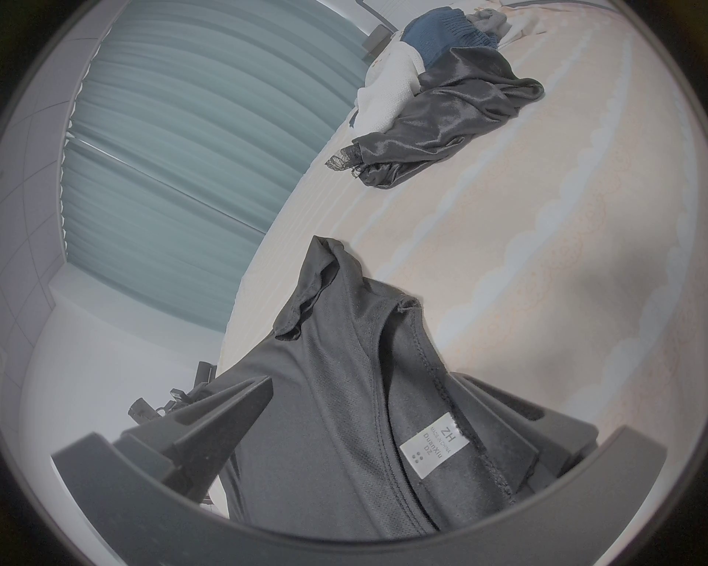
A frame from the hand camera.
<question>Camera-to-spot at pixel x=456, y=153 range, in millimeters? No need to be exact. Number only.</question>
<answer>145</answer>
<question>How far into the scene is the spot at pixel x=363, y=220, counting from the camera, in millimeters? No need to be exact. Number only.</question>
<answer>229</answer>
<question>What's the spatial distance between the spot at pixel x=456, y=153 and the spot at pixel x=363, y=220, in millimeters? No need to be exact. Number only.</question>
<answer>128</answer>
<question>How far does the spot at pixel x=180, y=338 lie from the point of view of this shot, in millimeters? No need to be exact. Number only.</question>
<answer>1762</answer>
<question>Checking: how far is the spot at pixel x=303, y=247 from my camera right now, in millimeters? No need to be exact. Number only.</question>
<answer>378</answer>
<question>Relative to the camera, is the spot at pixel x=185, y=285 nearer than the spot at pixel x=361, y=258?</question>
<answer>no</answer>
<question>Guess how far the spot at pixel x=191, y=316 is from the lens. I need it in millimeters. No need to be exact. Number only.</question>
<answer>1937</answer>
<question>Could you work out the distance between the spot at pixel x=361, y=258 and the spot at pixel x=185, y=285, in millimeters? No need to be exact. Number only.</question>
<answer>2310</answer>
